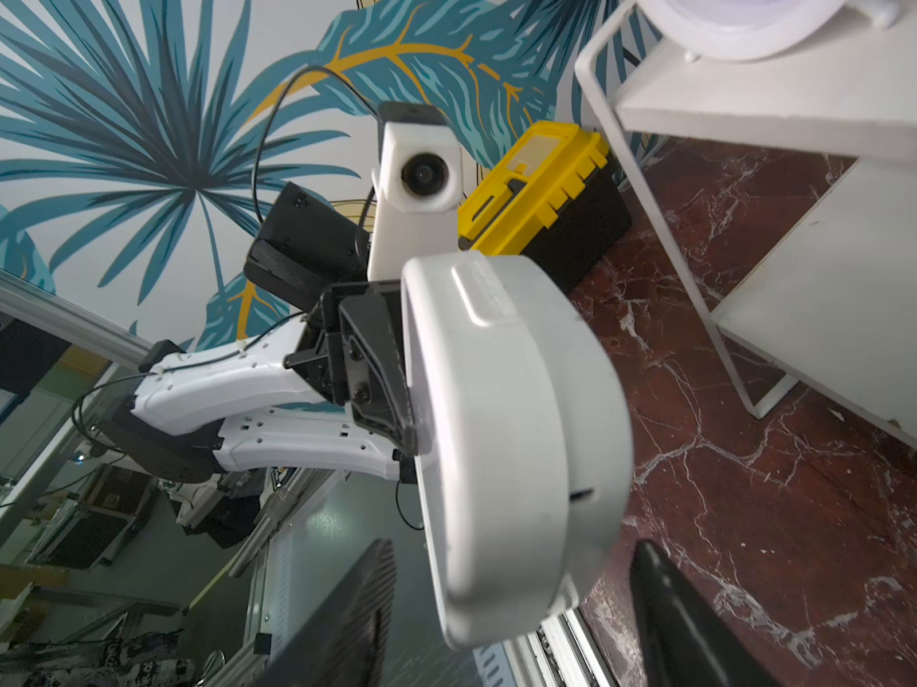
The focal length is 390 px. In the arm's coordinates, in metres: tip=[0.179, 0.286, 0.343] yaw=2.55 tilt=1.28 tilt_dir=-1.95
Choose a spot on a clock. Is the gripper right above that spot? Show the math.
Clock: at (516, 439)
Going straight down, the gripper lands at: (760, 672)
Offset right in the picture: about 0.023 m (measured parallel to the ground, though from here the point appears left of the landing spot)
Offset up in the picture: about 0.008 m
Picture right, in the arm's axes = (cos(yaw), sin(yaw)) = (cos(2.55), sin(2.55)) = (-0.830, 0.558)
Picture up, in the arm's axes = (-sin(yaw), cos(yaw)) = (-0.558, -0.830)
Move = offset right * picture right + offset up * picture up = 0.023 * (-0.830, 0.558) + 0.008 * (-0.558, -0.830) = (-0.024, 0.006) m
Target = tip + move = (0.179, 0.286) + (-0.024, 0.006) = (0.155, 0.292) m
Length of the move = sqrt((-0.024)^2 + 0.006^2) = 0.025 m
Lined up (within 0.02 m)? 0.025 >= 0.02, so no
